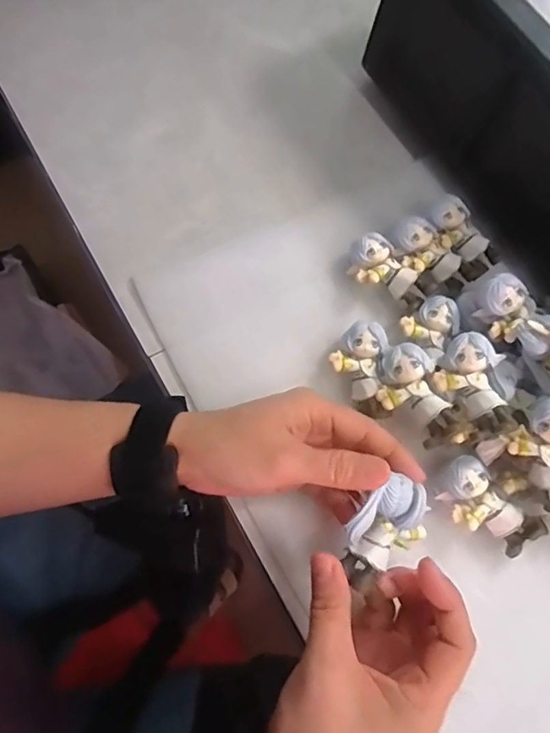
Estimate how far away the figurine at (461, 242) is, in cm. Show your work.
Opposite edges: (438, 200), (485, 272)
Physical span ≈ 6.1 cm
Span in pixels = √((485 − 438)² + (272 − 200)²) = 86 px
Focal length ≈ 540 px
Distance from the camera = focal length × physical span / span in pixels = 540 × 6.1 / 86 = 38.3 cm
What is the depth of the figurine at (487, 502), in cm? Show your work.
Opposite edges: (441, 467), (524, 544)
Physical span ≈ 6.7 cm
Span in pixels = √((524 − 441)² + (544 − 467)²) = 113 px
Distance from the camera = focal length × physical span / span in pixels = 540 × 6.7 / 113 = 32.0 cm
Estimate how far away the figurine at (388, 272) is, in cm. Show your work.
Opposite edges: (352, 245), (424, 299)
Physical span ≈ 6.2 cm
Span in pixels = √((424 − 352)² + (299 − 245)²) = 90 px
Distance from the camera = focal length × physical span / span in pixels = 540 × 6.2 / 90 = 37.2 cm
